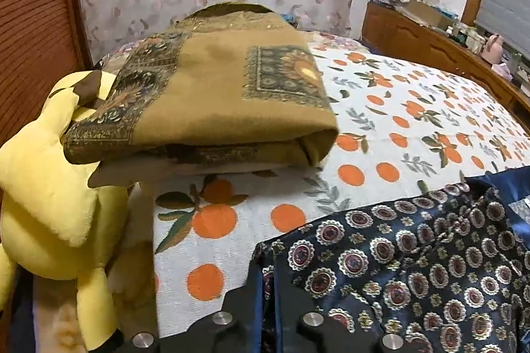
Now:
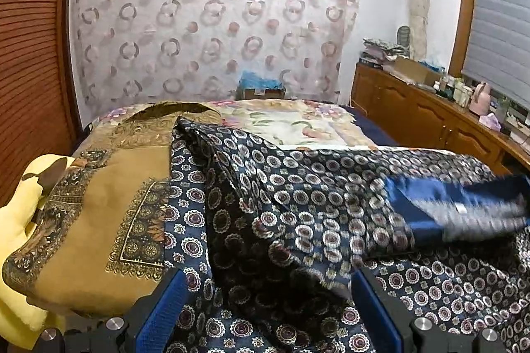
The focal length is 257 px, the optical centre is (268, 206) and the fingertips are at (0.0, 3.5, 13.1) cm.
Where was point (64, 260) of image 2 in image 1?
[175, 101]
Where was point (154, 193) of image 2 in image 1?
[267, 50]
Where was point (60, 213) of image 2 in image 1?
[150, 72]
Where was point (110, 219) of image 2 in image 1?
[226, 67]
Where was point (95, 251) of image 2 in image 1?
[217, 88]
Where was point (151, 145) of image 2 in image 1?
[230, 29]
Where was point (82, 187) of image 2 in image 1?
[174, 50]
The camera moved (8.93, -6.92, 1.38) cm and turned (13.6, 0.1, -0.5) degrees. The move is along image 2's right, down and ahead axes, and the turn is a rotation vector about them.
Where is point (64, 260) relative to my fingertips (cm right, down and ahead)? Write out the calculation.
Match in image 1: (175, 101)
Lens distortion: too large to triangulate
Estimated depth ≈ 13.7 cm
Right of the camera ≈ -14.6 cm
Down from the camera ≈ 3.9 cm
Offset = (right, down, depth) - fingertips = (-14.6, 3.9, 13.7) - (0.0, 3.5, 13.1) = (-14.6, 0.4, 0.6) cm
Would closing now pinch that exact spot? no
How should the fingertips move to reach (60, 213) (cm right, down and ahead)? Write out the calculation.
Match in image 1: (150, 72)
Lens distortion: too large to triangulate
Estimated depth ≈ 17.0 cm
Right of the camera ≈ -18.3 cm
Down from the camera ≈ 0.6 cm
Offset = (right, down, depth) - fingertips = (-18.3, 0.6, 17.0) - (0.0, 3.5, 13.1) = (-18.3, -2.9, 3.9) cm
Would closing now pinch that exact spot? no
